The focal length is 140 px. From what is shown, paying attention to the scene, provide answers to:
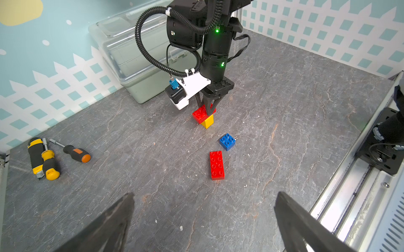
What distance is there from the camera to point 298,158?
0.349 meters

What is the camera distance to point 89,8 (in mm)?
448

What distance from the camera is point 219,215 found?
0.304 m

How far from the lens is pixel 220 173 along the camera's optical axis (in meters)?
0.335

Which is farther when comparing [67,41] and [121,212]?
[67,41]

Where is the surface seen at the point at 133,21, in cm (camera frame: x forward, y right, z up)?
(42.5, -20.9, 28.3)

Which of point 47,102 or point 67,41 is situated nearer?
point 67,41

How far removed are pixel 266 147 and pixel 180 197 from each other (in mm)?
250

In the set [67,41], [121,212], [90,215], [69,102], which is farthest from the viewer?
[69,102]

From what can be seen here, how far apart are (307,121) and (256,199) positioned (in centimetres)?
26.0

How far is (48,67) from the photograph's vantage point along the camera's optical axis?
1.503ft

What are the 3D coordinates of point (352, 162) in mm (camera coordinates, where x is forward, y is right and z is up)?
(333, 352, -90)

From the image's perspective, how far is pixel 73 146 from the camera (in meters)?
0.433

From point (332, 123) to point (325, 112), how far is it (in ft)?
0.116

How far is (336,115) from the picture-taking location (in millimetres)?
400

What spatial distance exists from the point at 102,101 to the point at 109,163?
28.5cm

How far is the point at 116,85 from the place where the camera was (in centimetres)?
62.8
